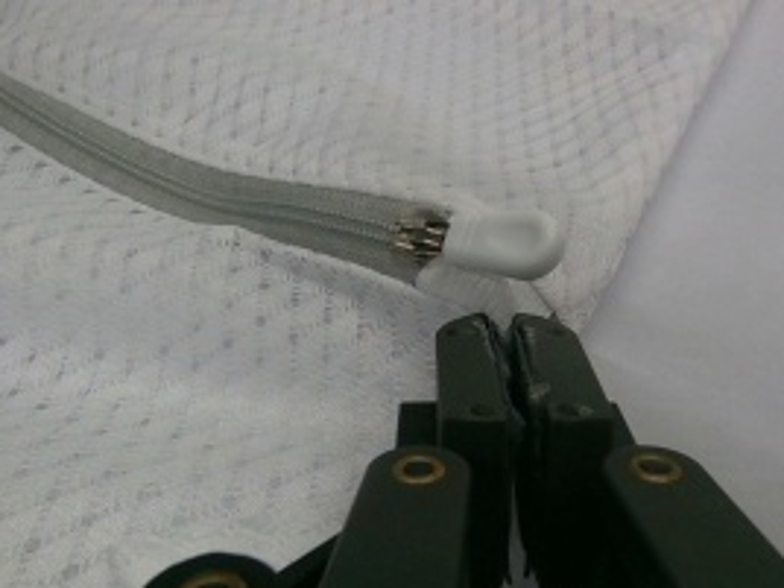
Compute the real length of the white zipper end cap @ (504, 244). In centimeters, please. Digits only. 1.9
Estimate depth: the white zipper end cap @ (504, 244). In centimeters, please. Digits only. 9.9
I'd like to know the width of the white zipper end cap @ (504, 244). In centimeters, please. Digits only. 1.0
